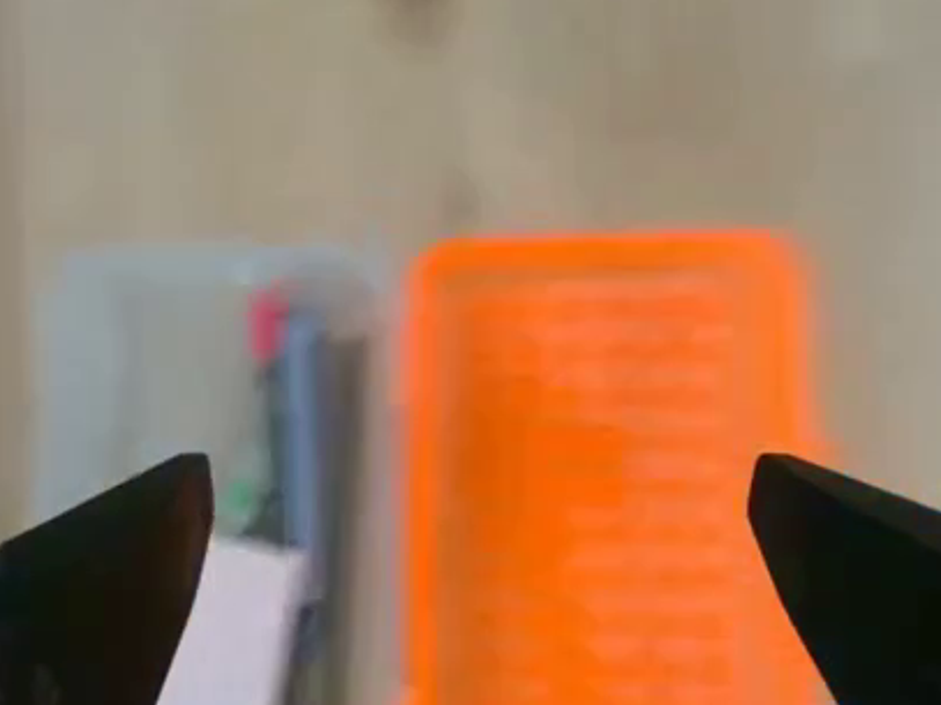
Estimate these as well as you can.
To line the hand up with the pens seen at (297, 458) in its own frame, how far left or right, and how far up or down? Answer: Move the gripper 4.9 centimetres left and 7.2 centimetres down.
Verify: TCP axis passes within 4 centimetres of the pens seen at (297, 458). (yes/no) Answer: no
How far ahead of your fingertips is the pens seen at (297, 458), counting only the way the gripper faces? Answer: 15.6 centimetres or so.
